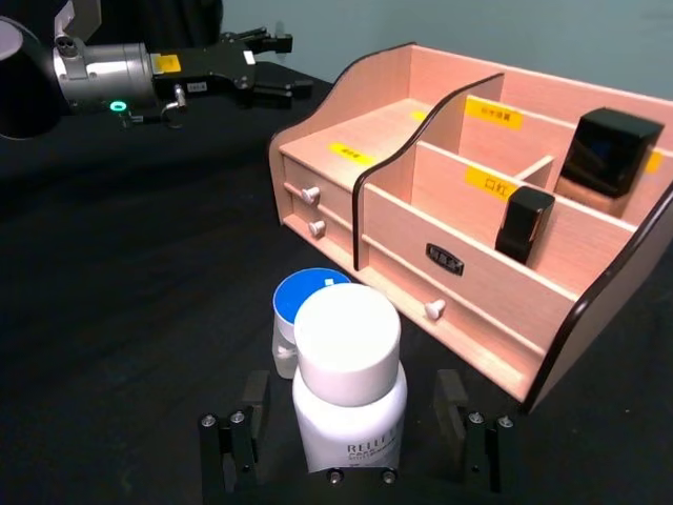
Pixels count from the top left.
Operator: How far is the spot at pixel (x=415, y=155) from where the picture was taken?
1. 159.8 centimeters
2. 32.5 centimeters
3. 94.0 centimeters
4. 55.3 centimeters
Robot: 2.
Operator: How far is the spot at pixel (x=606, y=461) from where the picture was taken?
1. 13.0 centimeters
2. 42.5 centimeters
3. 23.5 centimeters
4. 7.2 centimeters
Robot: 3.
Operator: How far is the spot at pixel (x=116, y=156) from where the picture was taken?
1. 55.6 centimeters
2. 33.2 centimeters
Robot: 1.
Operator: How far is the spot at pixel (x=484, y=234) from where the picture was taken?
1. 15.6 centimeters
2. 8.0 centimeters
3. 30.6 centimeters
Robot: 3.
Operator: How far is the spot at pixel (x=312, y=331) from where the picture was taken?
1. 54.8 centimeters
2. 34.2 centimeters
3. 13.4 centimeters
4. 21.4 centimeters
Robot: 3.
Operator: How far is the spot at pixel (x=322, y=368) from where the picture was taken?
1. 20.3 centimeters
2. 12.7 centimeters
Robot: 2.
